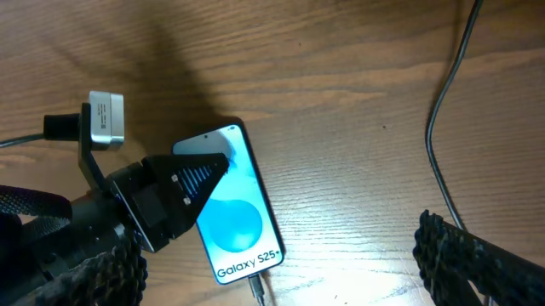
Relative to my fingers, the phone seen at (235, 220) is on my left.
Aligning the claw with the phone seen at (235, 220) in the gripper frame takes 1.4 inches to the left and 4.4 inches down.
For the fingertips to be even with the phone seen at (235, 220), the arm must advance 6.2 inches.
